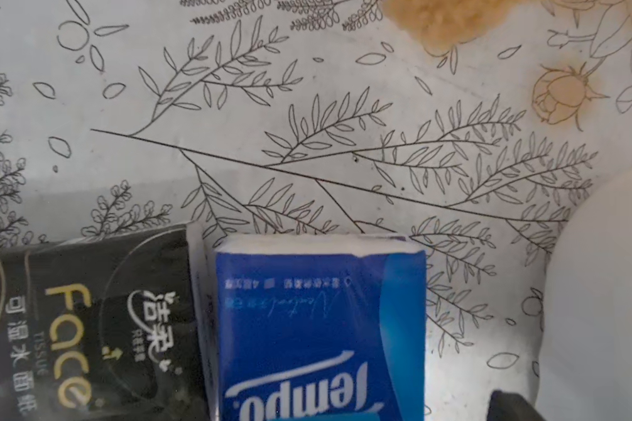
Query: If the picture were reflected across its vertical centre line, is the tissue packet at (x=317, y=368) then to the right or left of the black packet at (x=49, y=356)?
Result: left
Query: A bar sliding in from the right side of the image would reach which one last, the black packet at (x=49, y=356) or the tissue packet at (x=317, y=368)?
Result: the black packet
